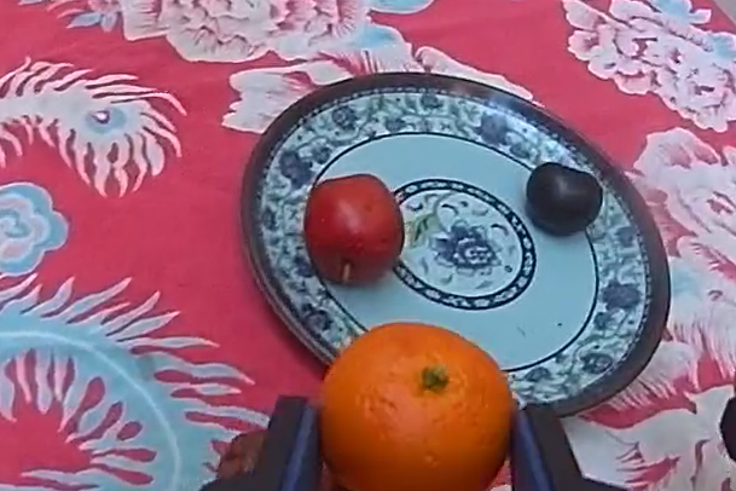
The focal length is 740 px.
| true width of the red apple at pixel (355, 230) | 1.1 in |
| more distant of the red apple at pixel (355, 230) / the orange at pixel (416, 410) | the red apple |
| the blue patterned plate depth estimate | 9.6 in |
